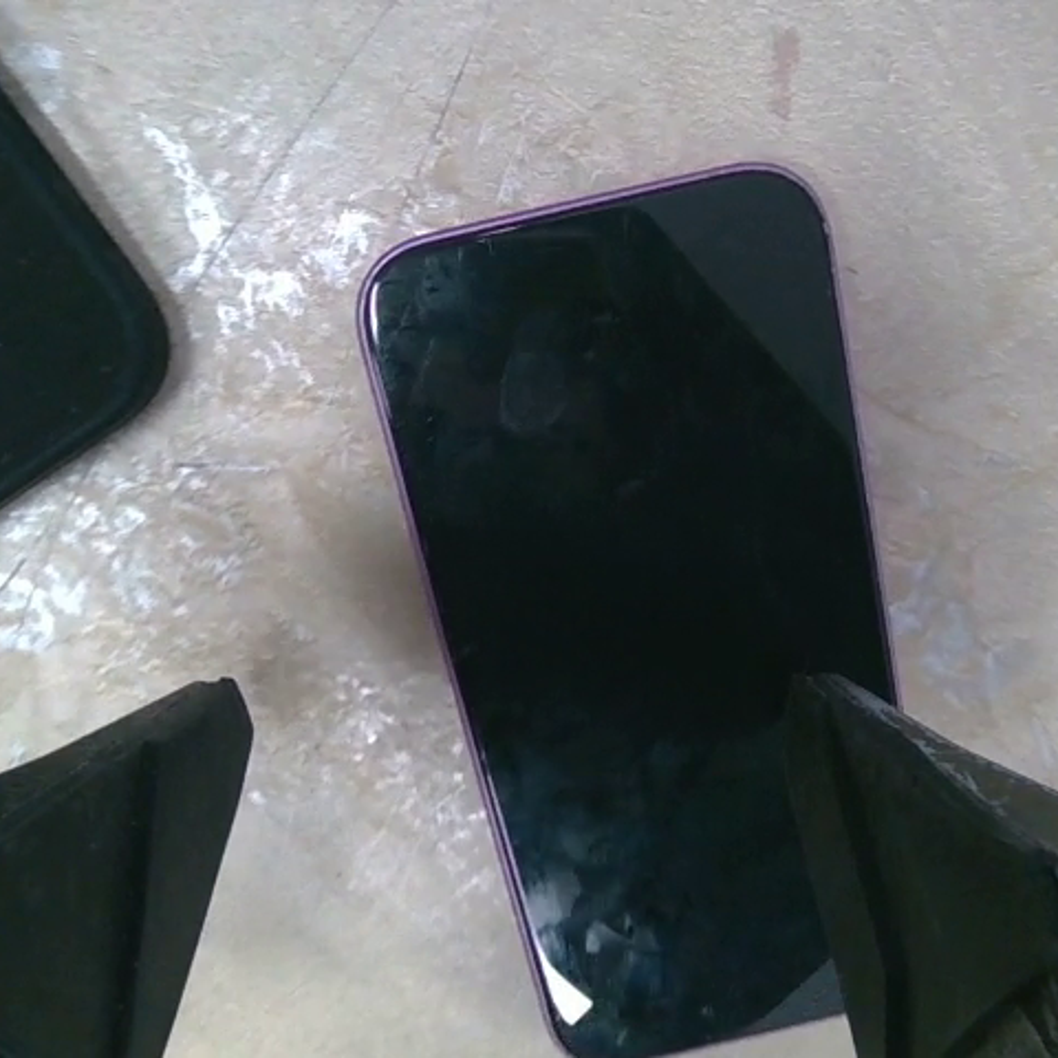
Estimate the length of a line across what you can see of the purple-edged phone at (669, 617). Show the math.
True span ≈ 7.3 cm
Endpoints: (450, 666), (876, 571)
Span in pixels = √((876 − 450)² + (666 − 571)²) = 436 px
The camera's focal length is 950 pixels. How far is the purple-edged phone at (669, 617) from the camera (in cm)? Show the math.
Depth = focal length × true span / span in pixels = 950 × 7.3 / 436 = 15.9 cm
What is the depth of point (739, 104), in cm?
14.0
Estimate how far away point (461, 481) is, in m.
0.150
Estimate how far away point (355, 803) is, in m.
0.165
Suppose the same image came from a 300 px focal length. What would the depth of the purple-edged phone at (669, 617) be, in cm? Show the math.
Depth = focal length × true span / span in pixels = 300 × 7.3 / 436 = 5.0 cm
